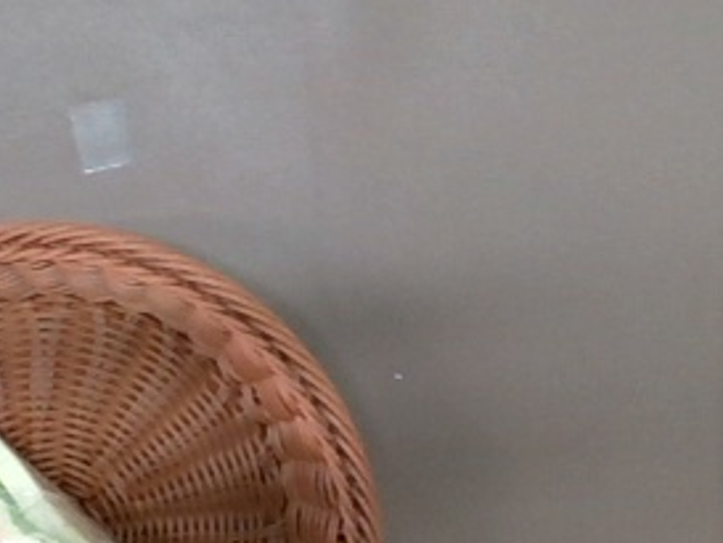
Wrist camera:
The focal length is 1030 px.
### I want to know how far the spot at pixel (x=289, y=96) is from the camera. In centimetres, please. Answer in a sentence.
The distance between the lens and the spot at pixel (x=289, y=96) is 48 centimetres.

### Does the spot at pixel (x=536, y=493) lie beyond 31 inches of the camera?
no

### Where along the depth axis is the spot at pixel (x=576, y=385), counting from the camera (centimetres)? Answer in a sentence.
Measured from the camera, the spot at pixel (x=576, y=385) is 51 centimetres away.

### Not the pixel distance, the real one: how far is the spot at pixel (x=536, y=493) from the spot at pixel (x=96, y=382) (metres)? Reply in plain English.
Straight-line distance, the spot at pixel (x=536, y=493) to the spot at pixel (x=96, y=382): 0.22 metres.

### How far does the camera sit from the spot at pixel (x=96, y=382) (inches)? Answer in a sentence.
Relative to the camera, the spot at pixel (x=96, y=382) sits at a depth of 18 inches.

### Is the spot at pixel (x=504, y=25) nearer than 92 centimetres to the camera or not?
yes

